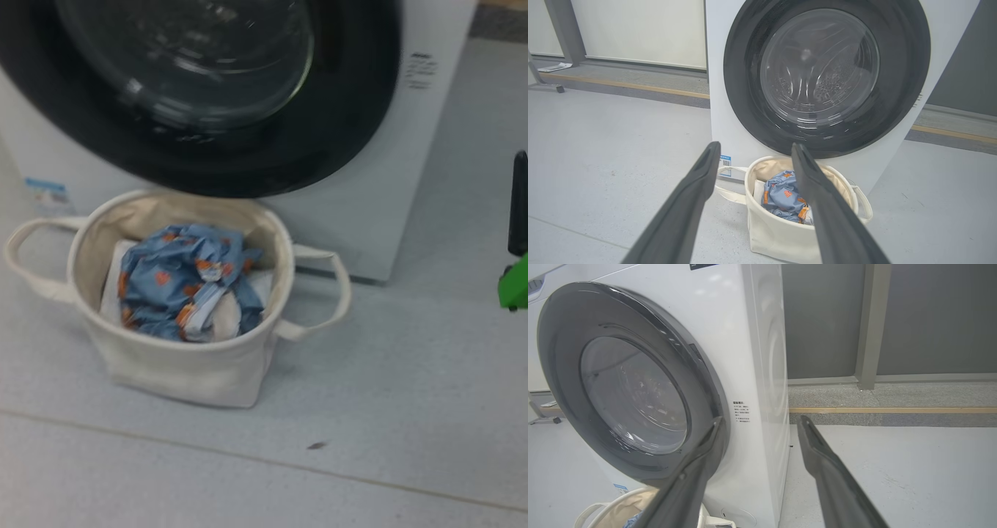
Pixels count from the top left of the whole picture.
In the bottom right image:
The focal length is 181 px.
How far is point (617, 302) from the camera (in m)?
0.278
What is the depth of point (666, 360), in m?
0.324
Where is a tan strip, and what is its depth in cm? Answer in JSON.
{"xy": [894, 409], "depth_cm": 91.8}
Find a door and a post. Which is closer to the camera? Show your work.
Door: at (568, 384), depth ~ 43.4 cm
Post: at (869, 326), depth ~ 97.4 cm
Depths: 43.4 < 97.4
Closer to the camera: door
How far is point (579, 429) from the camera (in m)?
0.468
